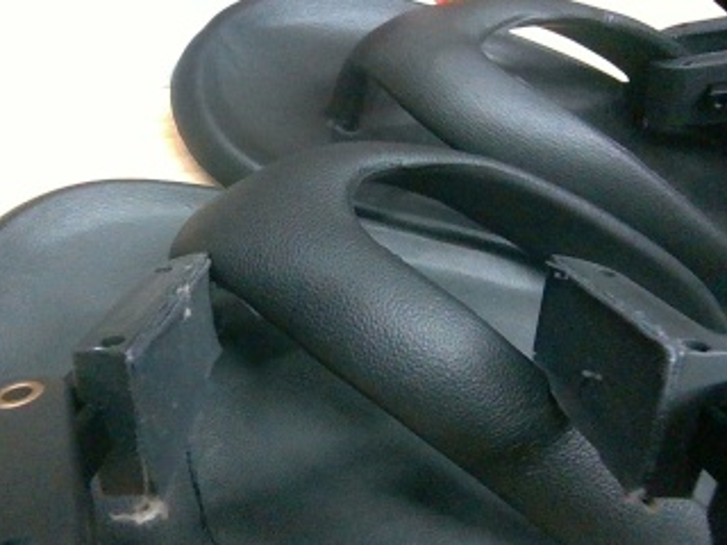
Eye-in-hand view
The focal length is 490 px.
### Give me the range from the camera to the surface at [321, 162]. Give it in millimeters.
115 millimeters.

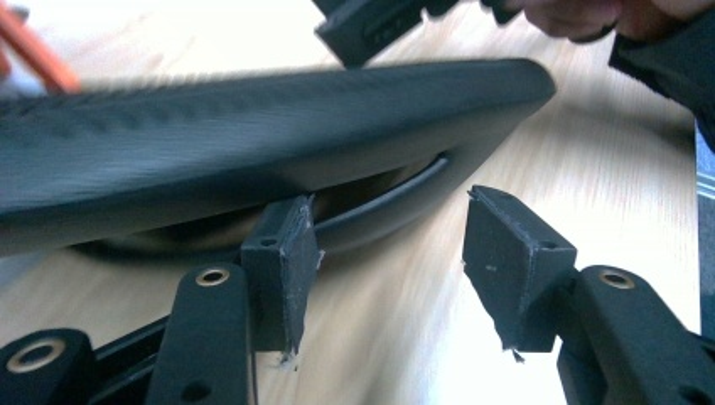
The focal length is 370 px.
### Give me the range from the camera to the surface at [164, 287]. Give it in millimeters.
160 millimeters.

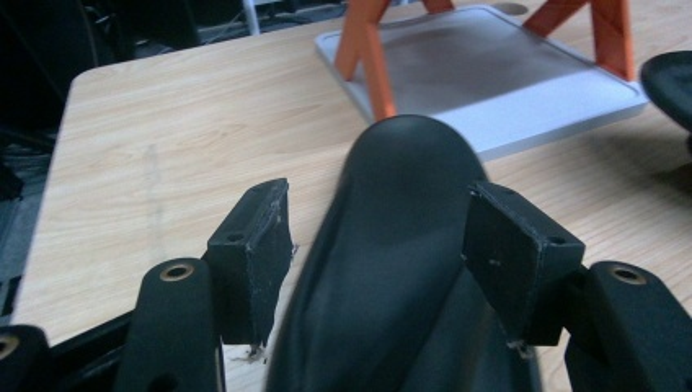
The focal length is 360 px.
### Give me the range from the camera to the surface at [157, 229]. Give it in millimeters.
244 millimeters.

